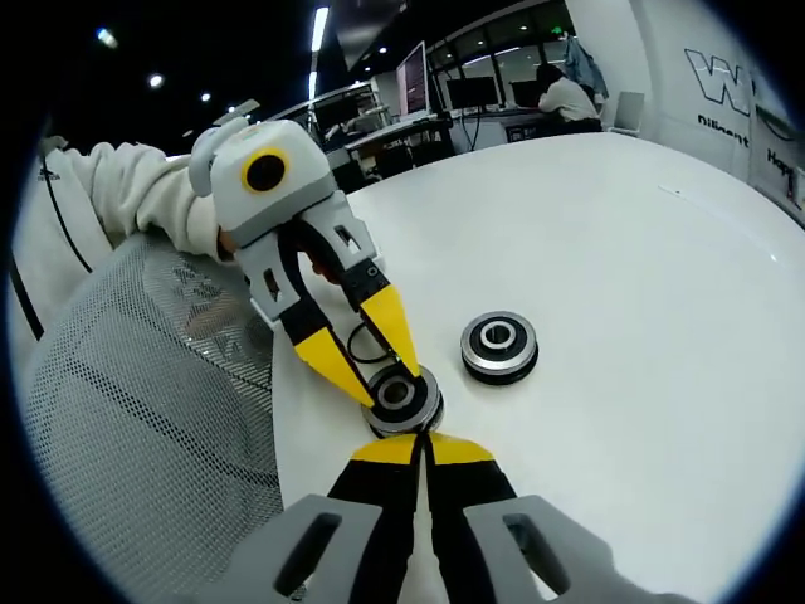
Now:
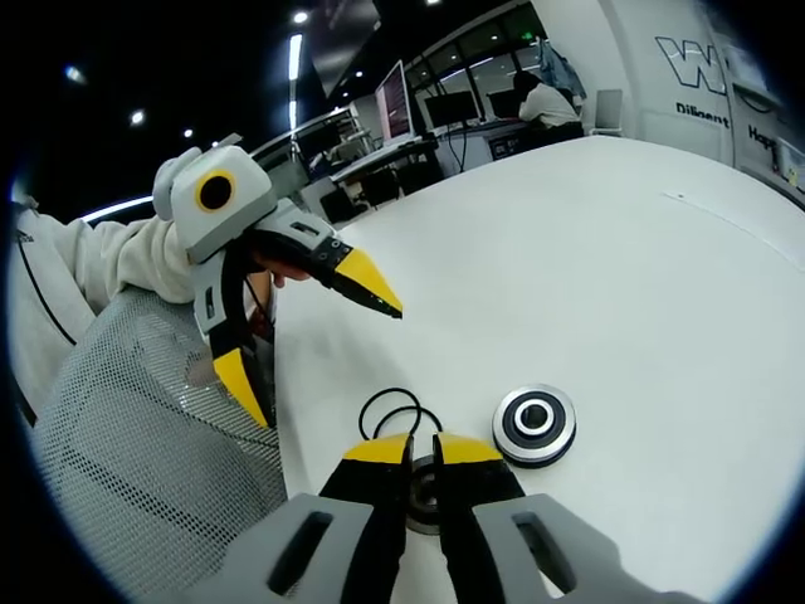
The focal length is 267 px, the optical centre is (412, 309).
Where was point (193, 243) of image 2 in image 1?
moved
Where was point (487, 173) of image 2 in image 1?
[497, 154]
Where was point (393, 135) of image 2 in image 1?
[409, 111]
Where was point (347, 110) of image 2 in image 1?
[368, 84]
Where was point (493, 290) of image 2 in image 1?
[481, 245]
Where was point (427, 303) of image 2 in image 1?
[421, 253]
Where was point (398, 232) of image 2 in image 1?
[404, 197]
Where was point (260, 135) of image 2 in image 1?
[278, 103]
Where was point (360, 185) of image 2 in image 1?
[374, 159]
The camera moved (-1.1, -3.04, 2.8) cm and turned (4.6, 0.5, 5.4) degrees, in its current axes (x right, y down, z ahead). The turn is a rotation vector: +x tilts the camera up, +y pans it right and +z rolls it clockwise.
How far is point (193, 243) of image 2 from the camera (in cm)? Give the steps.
Same point in image 1: it moved, so can't triangulate
Estimated depth ~ 12.9 cm
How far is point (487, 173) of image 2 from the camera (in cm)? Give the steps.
Same point in image 1: (497, 154)
Lens distortion: too large to triangulate
Estimated depth ~ 53.7 cm
